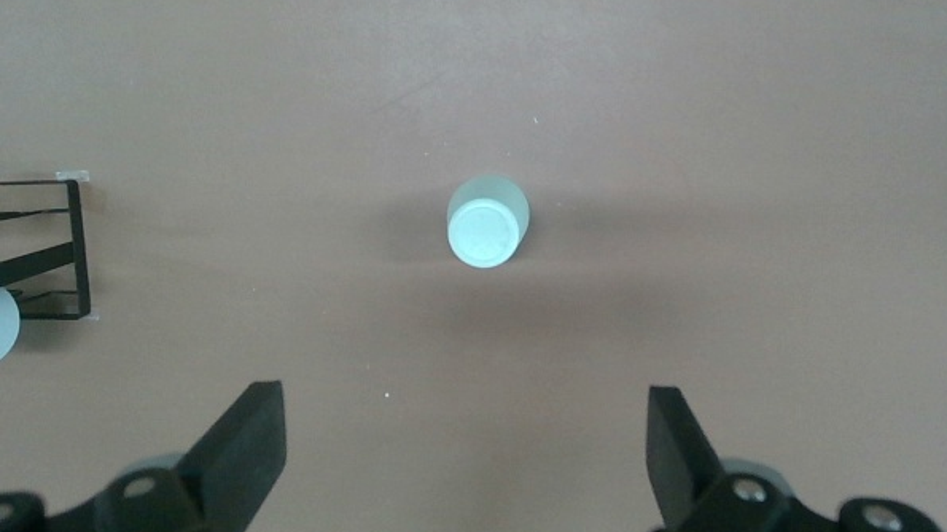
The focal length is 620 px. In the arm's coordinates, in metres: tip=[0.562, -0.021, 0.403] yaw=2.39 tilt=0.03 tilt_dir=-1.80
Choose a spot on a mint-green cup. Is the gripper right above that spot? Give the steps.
Mint-green cup: pixel (489, 212)
Spot straight below the gripper: (502, 215)
Gap right in the picture ≈ -0.010 m
Gap up in the picture ≈ 0.003 m
Picture right, in the arm's axes = (cos(yaw), sin(yaw)) = (cos(2.39), sin(2.39)) = (-0.731, 0.683)
Picture up, in the arm's axes = (-sin(yaw), cos(yaw)) = (-0.683, -0.731)
Move = gap right × picture right + gap up × picture up = -0.010 × (-0.731, 0.683) + 0.003 × (-0.683, -0.731) = (0.005, -0.009) m
Goal = tip + move = (0.562, -0.021) + (0.005, -0.009) = (0.567, -0.030) m
Length of the move = √(0.005² + (-0.009)²) = 0.010 m
Lined up (within 0.02 m)? 0.010 < 0.02, so yes
